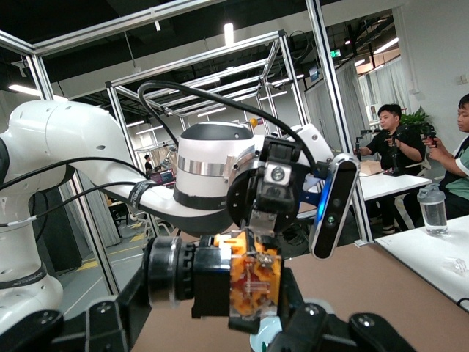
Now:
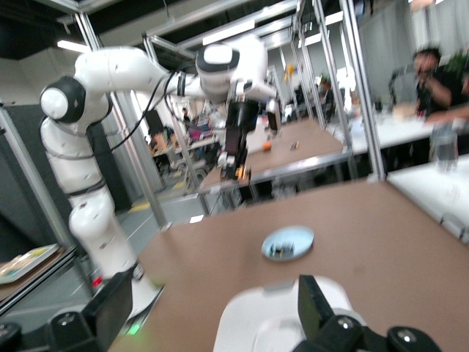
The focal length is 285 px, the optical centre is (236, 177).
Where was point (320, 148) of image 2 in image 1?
hidden
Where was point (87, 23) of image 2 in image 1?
[41, 67]
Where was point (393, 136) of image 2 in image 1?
[368, 192]
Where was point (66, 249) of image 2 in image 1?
out of view
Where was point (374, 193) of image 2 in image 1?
[369, 265]
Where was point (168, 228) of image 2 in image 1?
hidden
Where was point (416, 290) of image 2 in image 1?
out of view
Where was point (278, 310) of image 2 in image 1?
out of view
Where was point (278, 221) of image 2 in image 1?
hidden
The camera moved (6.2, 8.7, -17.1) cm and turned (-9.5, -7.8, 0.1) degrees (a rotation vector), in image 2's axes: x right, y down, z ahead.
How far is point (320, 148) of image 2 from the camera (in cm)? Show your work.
In image 1: hidden, so can't triangulate
Depth ≈ 227.5 cm
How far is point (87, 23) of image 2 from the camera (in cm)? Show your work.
In image 1: (41, 67)
Lens distortion: small
With the camera's turn undone = (41, 67) rotated by (9.5, 7.8, -0.1) degrees = (81, 21)
Shift in x = 81 - 87 = -6 px, too small to triangulate
Depth ≈ 129.4 cm
